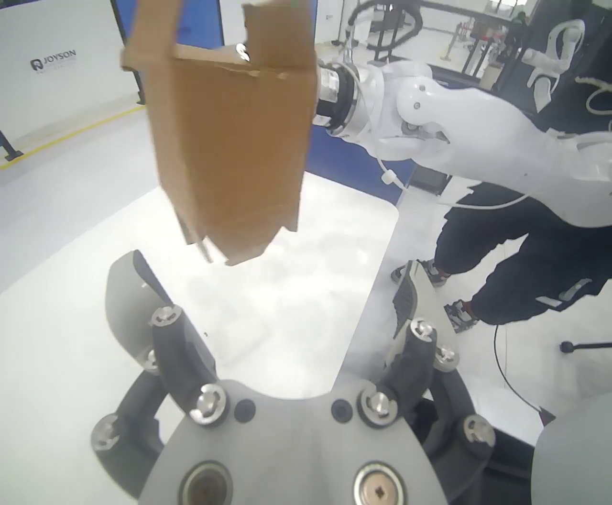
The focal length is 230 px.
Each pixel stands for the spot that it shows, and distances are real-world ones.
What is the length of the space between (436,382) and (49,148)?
3.307 m

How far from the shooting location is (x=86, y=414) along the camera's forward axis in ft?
0.940

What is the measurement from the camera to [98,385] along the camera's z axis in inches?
12.22

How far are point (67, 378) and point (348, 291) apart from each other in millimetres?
470

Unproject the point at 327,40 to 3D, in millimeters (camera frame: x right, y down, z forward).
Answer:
(666, -4667, 4810)

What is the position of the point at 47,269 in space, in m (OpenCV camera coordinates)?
(-0.496, 0.034, 0.421)

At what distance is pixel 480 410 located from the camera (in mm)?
593

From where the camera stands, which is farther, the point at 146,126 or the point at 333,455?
the point at 146,126

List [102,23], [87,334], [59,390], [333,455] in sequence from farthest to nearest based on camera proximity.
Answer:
[102,23] > [87,334] > [59,390] > [333,455]

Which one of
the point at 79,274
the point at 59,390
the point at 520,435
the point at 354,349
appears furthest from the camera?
the point at 354,349

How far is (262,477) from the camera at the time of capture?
4.6 centimetres

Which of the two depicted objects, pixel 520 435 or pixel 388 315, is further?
pixel 388 315

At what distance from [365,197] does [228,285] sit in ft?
1.405

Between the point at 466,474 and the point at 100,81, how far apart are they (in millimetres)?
3632

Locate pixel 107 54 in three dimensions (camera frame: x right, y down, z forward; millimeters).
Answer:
(-2010, -2096, 2181)

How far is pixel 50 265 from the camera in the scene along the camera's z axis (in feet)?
1.399

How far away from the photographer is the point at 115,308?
0.081 meters

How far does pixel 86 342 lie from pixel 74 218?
5.523 ft

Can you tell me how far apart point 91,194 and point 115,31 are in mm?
1973

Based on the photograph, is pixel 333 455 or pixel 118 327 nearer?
pixel 333 455

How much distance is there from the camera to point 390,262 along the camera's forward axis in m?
1.386

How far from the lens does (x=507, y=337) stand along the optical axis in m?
1.108

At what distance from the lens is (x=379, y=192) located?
719mm
